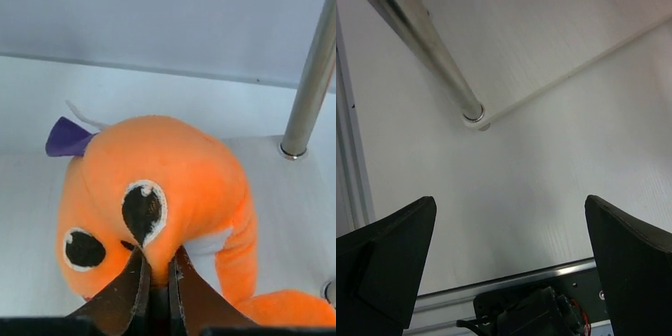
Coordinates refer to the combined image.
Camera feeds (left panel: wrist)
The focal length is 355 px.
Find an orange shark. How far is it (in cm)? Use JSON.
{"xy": [157, 206], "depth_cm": 11.9}
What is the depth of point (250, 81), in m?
0.54
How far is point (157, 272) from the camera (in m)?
0.11
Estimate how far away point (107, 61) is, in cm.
57.8
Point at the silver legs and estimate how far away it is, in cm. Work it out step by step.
Location: (322, 69)
Edges: (306, 62), (333, 72)
Size in pixels = √((333 - 306)² + (72 - 62)²) = 29 px
Physical size ≈ 2.2 cm
Distance from the camera = focal length × physical size / size in pixels = 355 × 2.2 / 29 = 26.9 cm
